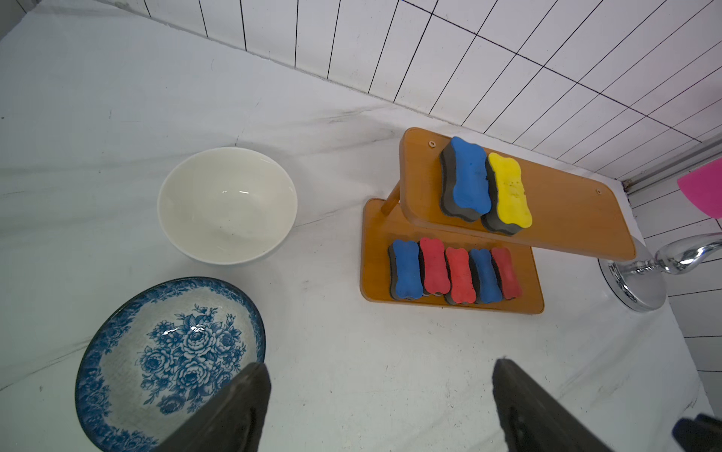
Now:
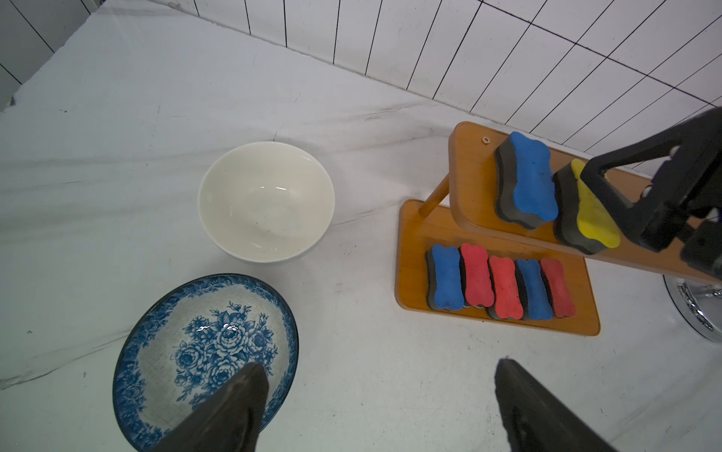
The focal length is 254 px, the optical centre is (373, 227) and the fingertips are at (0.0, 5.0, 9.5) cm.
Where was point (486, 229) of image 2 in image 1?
[434, 224]
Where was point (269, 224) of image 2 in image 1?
[233, 227]
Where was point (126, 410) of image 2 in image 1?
[90, 415]
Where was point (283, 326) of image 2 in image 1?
[250, 324]
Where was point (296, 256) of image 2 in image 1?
[261, 257]
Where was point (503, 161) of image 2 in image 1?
[446, 162]
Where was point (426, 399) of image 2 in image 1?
[391, 382]
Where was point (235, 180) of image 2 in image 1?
[196, 185]
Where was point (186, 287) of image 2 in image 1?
[149, 292]
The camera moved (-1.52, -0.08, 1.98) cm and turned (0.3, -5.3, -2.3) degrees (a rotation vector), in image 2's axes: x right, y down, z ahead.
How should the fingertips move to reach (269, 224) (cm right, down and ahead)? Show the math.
In image 1: (233, 227)
Lens distortion: small
With the camera's turn undone = (233, 227) rotated by (-0.3, 5.3, 2.3) degrees = (262, 223)
Shift in x = 262 - 269 = -7 px, too small to triangulate
Estimated depth ≈ 28.1 cm
Right of the camera = (x - centre x) * depth / focal length = (269 - 373) * 28.1 / 254 = -11.5 cm
Down from the camera = (y - centre y) * depth / focal length = (224 - 227) * 28.1 / 254 = -0.3 cm
From the fingertips = (right, down, depth) - fingertips = (-11.5, -0.3, 28.1) - (0.0, 5.0, 9.5) = (-11.5, -5.3, 18.6) cm
Between the fingers? no
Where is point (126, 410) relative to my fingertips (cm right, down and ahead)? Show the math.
In image 1: (90, 415)
Lens distortion: small, but non-square pixels can throw off triangulation
Estimated depth ≈ 16.6 cm
Right of the camera ≈ -16.3 cm
Down from the camera ≈ 11.2 cm
From the fingertips = (right, down, depth) - fingertips = (-16.3, 11.2, 16.6) - (0.0, 5.0, 9.5) = (-16.3, 6.2, 7.1) cm
Between the fingers? no
